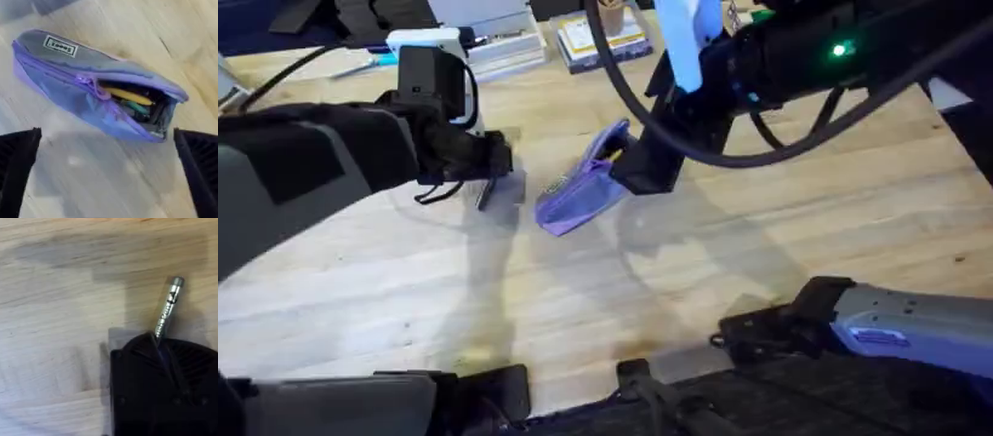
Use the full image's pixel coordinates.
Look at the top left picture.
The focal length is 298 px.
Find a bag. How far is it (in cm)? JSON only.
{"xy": [84, 81], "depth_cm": 31.7}
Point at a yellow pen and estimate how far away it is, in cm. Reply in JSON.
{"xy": [127, 96], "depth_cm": 36.4}
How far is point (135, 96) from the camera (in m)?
0.368
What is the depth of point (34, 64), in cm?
32.6
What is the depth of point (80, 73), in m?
0.318
